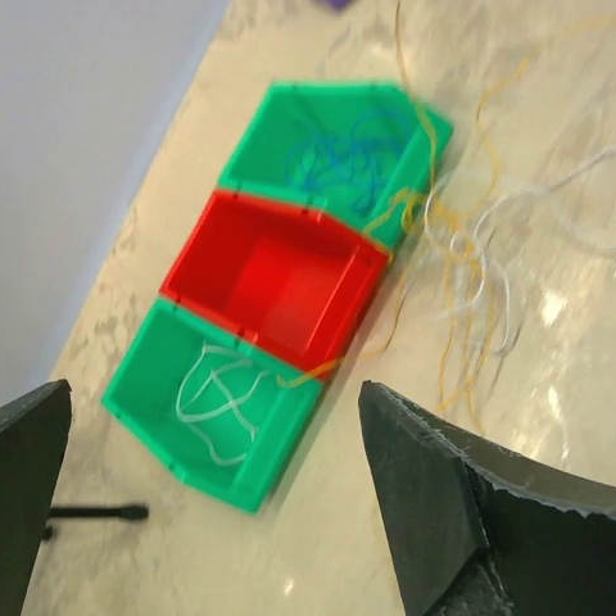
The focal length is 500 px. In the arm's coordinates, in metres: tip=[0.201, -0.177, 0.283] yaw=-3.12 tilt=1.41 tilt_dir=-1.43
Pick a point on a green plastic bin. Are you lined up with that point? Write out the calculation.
Green plastic bin: pixel (162, 356)
Where the gripper would land if lowered vertically: (464, 507)
Error right in the picture ~ -0.245 m
Error up in the picture ~ 0.162 m
Picture right, in the arm's axes = (cos(yaw), sin(yaw)) = (cos(-3.12), sin(-3.12)) = (-1.000, -0.022)
Picture up, in the arm's axes = (-sin(yaw), cos(yaw)) = (0.022, -1.000)
Move = error right * picture right + error up * picture up = -0.245 * (-1.000, -0.022) + 0.162 * (0.022, -1.000) = (0.249, -0.157) m
Goal = tip + move = (0.201, -0.177) + (0.249, -0.157) = (0.450, -0.334) m
Length of the move = sqrt(0.249**2 + (-0.157)**2) = 0.294 m
Lined up (within 0.02 m)? 0.294 >= 0.02, so no
